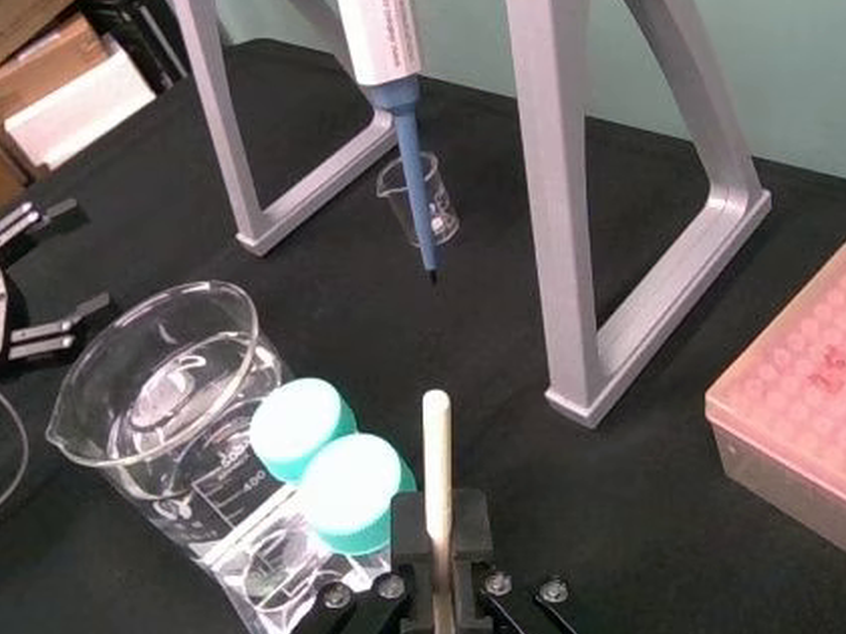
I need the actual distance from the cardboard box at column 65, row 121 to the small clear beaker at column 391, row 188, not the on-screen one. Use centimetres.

approximately 144.9 centimetres

